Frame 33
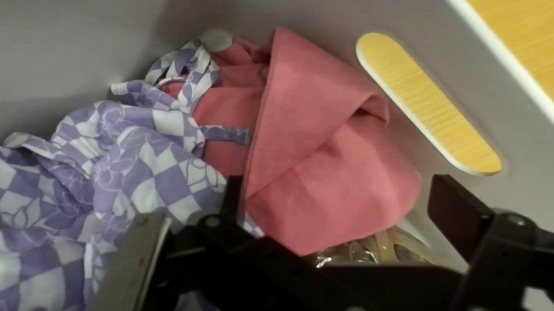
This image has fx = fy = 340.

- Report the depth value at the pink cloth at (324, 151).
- Approximately 17 cm.
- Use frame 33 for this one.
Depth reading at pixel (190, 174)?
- Approximately 15 cm.
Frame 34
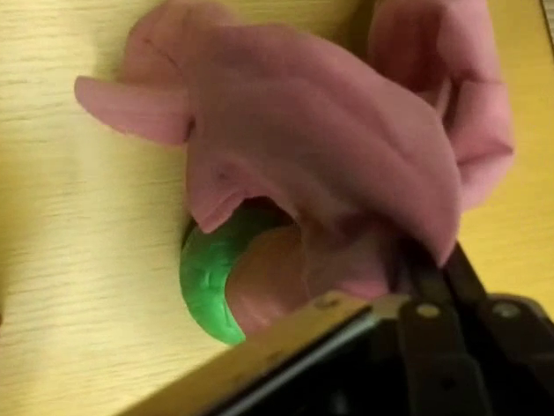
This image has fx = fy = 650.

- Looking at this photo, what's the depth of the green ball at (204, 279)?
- Approximately 35 cm.
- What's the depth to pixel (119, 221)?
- Approximately 38 cm.
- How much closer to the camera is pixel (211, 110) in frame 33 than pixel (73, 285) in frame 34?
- 19 cm.
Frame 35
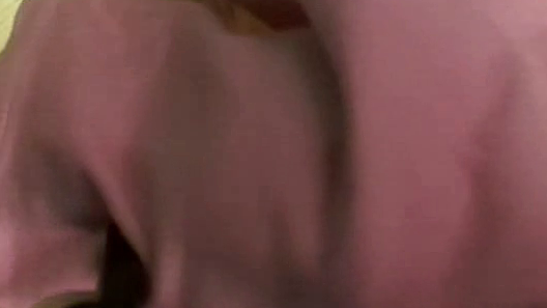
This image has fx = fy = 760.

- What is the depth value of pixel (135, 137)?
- Approximately 16 cm.
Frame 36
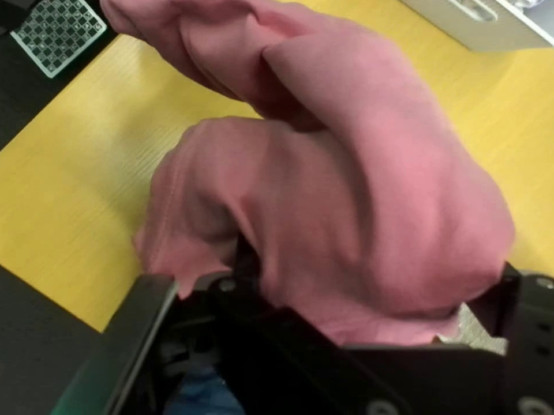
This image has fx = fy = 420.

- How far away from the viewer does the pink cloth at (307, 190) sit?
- Approximately 15 cm.
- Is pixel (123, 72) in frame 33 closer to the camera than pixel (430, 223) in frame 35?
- No.
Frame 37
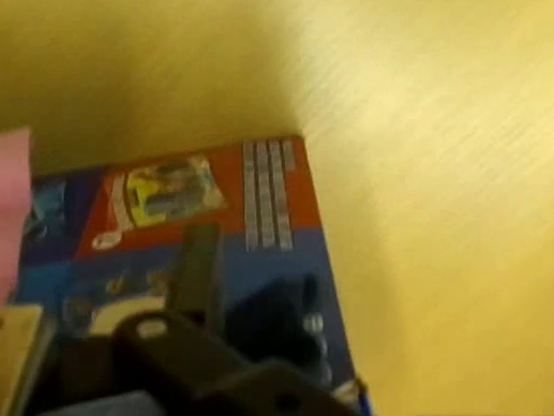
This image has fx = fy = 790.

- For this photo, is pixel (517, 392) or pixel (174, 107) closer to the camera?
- Pixel (174, 107).
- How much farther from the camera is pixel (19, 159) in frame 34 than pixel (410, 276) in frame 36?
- 22 cm.
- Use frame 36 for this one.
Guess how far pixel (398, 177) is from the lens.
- Approximately 13 cm.
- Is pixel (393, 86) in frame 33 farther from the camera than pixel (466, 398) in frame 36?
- Yes.
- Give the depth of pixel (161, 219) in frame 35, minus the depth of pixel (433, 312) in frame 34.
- 3 cm.
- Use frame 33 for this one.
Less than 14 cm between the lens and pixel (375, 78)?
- No.
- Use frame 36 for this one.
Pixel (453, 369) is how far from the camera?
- Approximately 9 cm.
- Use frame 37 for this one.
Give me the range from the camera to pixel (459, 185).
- Approximately 48 cm.
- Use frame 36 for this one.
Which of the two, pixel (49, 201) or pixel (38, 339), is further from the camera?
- Pixel (38, 339).
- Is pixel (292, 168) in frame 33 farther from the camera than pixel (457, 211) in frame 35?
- Yes.
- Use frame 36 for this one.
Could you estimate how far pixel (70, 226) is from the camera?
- Approximately 57 cm.
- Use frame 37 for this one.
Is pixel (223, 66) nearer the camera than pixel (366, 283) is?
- Yes.
